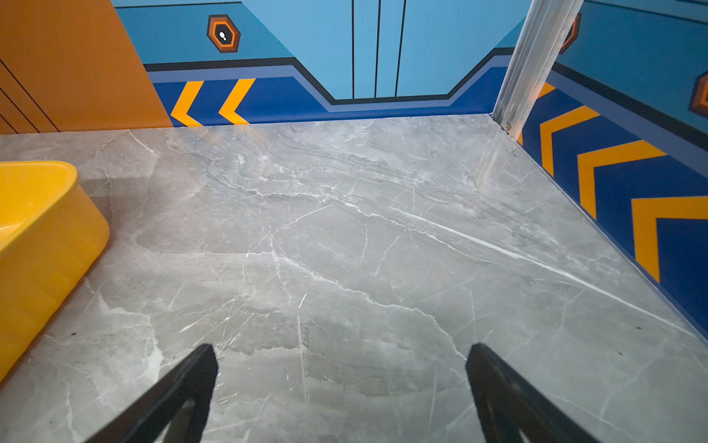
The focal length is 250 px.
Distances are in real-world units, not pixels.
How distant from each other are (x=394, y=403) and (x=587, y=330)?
0.152 meters

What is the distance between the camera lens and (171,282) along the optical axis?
0.211 metres

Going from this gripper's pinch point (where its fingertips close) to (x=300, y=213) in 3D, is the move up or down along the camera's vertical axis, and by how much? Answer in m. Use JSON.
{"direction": "up", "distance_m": 0.052}

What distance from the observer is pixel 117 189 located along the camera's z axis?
0.298 m

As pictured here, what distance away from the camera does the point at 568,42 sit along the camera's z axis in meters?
0.335

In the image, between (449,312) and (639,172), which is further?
(639,172)

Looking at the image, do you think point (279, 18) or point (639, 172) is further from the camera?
point (279, 18)

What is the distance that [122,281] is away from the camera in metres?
0.212

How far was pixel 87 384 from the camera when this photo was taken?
0.161 meters

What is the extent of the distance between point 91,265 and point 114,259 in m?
0.018

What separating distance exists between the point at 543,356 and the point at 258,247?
0.237 m

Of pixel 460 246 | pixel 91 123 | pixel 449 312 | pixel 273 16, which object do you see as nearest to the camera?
pixel 449 312

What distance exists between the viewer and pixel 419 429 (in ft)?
0.480

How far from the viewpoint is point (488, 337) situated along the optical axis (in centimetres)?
17.9

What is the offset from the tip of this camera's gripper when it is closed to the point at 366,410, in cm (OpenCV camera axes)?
(1.3, 6.2, 5.8)

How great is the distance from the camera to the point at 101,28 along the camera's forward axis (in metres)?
0.347

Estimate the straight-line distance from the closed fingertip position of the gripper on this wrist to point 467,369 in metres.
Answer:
0.049

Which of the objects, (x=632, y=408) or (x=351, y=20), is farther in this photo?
(x=351, y=20)

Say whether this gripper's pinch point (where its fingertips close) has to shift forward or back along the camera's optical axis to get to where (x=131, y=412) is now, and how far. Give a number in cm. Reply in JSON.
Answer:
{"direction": "back", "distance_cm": 3.2}

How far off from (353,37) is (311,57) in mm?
68

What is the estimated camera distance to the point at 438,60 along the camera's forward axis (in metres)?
0.395

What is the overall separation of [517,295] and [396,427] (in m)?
0.133

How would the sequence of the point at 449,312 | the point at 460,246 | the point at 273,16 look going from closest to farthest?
the point at 449,312 < the point at 460,246 < the point at 273,16

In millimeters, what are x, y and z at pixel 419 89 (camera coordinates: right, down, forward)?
(123, -200, 422)

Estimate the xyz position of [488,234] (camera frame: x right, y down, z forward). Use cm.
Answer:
(13.8, 1.8, 24.1)

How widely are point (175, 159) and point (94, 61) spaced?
0.207 m

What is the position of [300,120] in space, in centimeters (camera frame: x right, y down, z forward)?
(-8.4, -15.9, 44.7)
